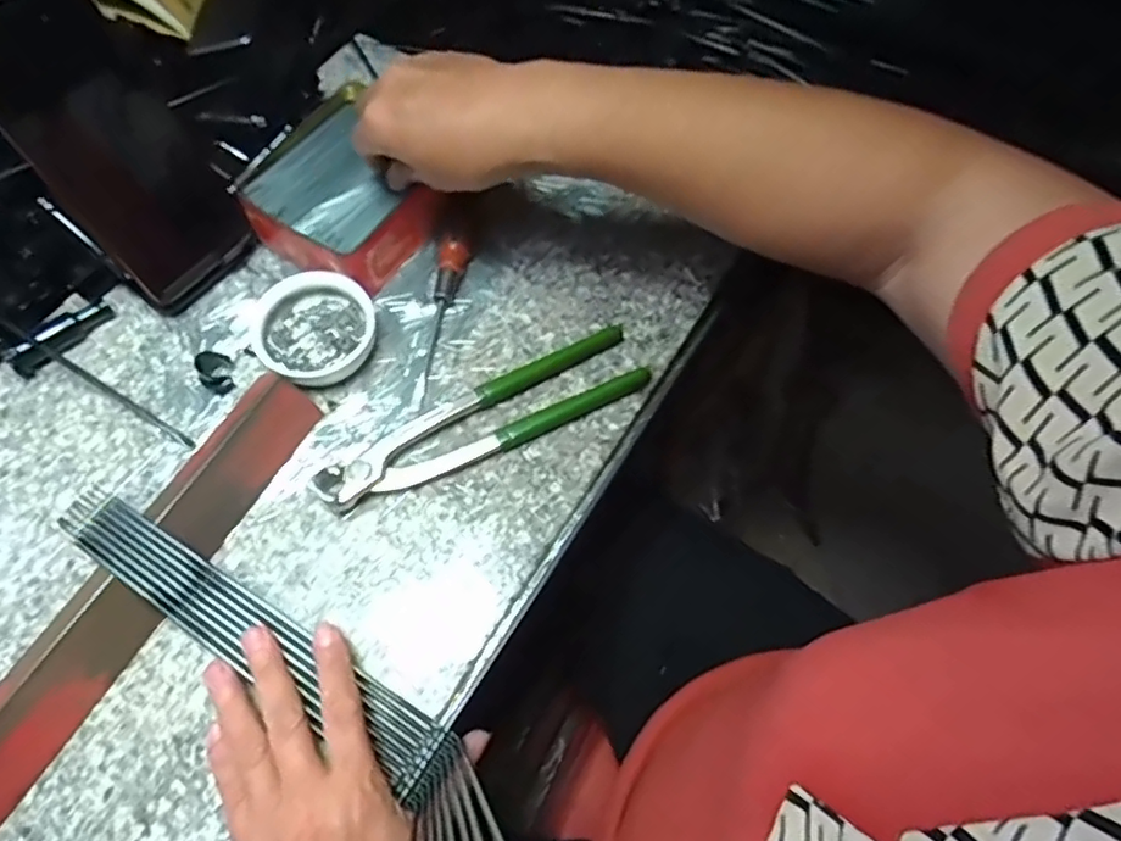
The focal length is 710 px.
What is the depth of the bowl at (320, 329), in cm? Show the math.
Edge pixels: (248, 329), (376, 329)
Actual span across the view ≈ 7.8 cm
Apparent span = 376 - 248 = 128 px
Depth = focal length × actual span / apparent span = 710 × 7.8 / 128 = 43.3 cm
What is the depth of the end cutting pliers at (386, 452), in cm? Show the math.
Edge pixels: (333, 511), (644, 367)
Actual span across the view ≈ 19.7 cm
Apparent span = √((644 - 333)² + (511 - 367)²) = 343 px
Depth = focal length × actual span / apparent span = 710 × 19.7 / 343 = 40.8 cm
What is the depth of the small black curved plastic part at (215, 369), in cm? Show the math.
Edge pixels: (215, 351), (215, 394)
Actual span across the view ≈ 2.6 cm
Apparent span = 394 - 351 = 43 px
Depth = focal length × actual span / apparent span = 710 × 2.6 / 43 = 42.9 cm
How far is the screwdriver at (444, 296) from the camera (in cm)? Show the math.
Edge pixels: (466, 241), (412, 406)
Actual span across the view ≈ 10.7 cm
Apparent span = √((466 - 412)² + (406 - 241)²) = 174 px
Depth = focal length × actual span / apparent span = 710 × 10.7 / 174 = 43.7 cm
